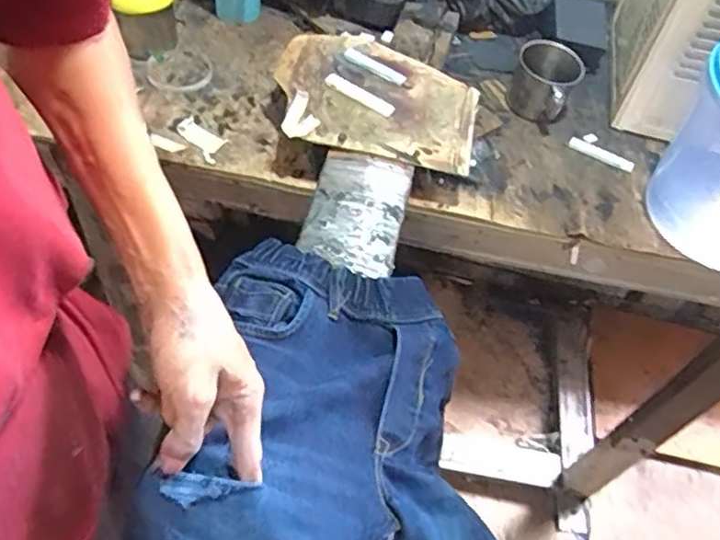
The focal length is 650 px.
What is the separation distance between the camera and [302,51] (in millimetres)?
781

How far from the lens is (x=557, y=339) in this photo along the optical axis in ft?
5.107

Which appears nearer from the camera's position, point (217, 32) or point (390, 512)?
point (390, 512)

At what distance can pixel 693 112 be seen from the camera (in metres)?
0.782

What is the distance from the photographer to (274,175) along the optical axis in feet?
2.460

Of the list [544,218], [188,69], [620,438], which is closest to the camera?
[544,218]

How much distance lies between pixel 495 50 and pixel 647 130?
9.55 inches

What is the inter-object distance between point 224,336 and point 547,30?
0.713 meters

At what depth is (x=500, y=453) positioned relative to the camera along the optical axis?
1444 mm

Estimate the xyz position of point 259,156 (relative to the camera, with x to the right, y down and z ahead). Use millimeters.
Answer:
(-119, -135, 764)

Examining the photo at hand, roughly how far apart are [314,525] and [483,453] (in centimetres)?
104.9

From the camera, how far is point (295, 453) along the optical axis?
48.7cm

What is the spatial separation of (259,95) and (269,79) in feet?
0.098

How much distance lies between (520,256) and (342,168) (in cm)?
25.6

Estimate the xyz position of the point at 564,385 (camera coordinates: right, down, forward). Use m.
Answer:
(0.469, 0.263, 1.515)

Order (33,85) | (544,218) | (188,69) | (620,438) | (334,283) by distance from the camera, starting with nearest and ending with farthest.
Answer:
(33,85), (334,283), (544,218), (188,69), (620,438)

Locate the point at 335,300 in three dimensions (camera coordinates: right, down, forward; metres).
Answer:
(-0.021, 0.026, 0.569)

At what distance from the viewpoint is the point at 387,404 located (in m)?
0.538

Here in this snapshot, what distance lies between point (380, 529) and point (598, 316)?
132.7 cm

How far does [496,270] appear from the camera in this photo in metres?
1.645

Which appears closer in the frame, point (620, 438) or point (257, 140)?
point (257, 140)

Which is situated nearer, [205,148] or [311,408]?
[311,408]

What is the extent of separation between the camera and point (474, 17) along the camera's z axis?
3.031 feet
